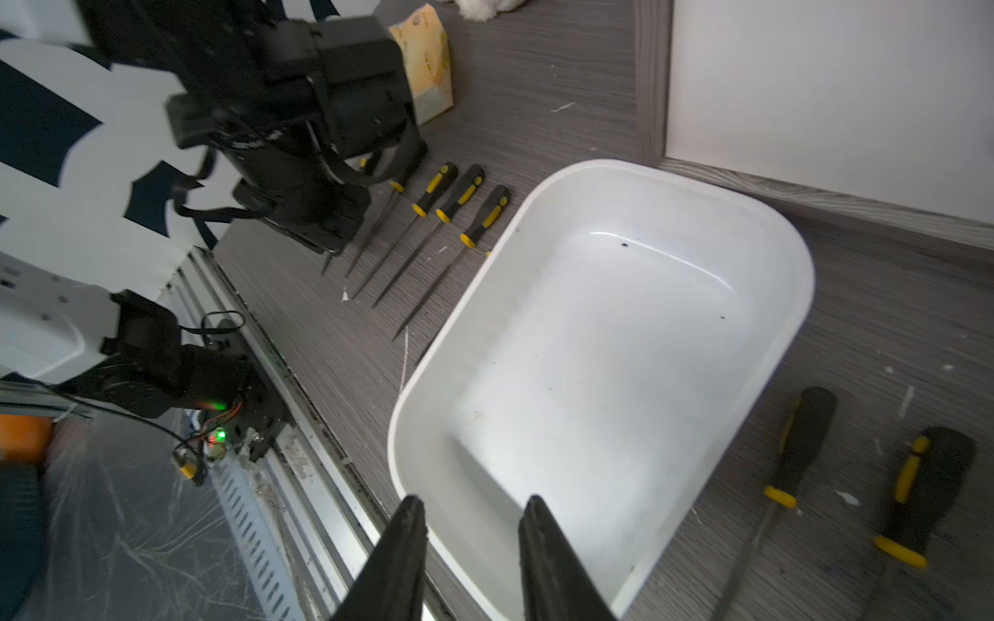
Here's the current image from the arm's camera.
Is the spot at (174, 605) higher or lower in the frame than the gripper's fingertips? lower
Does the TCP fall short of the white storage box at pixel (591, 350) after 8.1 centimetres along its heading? yes
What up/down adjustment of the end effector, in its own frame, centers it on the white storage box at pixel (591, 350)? down 4.6 centimetres
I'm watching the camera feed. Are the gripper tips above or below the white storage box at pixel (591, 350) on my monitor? below
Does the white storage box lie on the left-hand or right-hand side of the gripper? right
